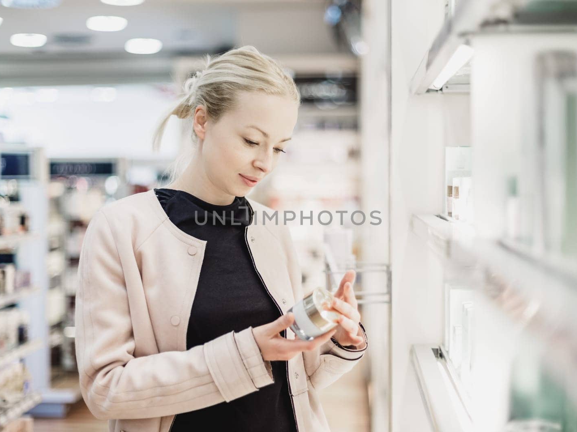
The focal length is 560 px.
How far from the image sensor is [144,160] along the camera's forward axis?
18.0ft

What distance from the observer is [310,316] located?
3.29 feet

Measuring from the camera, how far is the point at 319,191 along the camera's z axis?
232 inches

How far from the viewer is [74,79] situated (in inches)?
297

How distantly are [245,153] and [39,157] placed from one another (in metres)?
3.27

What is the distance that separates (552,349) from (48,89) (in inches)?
470

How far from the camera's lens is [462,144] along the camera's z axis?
4.53 feet

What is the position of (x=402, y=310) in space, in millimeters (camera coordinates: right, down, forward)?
(325, 270, 1603)

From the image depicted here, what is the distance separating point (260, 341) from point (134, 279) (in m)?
0.30

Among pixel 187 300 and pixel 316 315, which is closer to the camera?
pixel 316 315

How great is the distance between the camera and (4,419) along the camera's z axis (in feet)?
10.4

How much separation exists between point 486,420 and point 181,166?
3.45 ft

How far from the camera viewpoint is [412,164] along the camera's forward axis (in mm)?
1551

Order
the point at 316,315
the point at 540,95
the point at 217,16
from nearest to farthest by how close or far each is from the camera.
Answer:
the point at 540,95
the point at 316,315
the point at 217,16

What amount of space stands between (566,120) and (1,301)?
3.40m

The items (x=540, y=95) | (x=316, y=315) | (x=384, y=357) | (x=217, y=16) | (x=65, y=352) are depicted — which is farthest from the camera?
(x=217, y=16)

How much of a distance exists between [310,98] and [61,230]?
2740 millimetres

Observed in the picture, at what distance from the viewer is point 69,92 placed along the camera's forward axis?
11.9 m

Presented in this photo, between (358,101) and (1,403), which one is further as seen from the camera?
(358,101)

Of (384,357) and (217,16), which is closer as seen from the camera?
(384,357)

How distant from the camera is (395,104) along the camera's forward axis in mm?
1571

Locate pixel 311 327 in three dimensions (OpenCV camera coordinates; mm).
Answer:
(41, 200, 1007)

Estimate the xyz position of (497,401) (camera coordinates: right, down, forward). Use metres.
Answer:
(0.25, 0.22, 0.67)
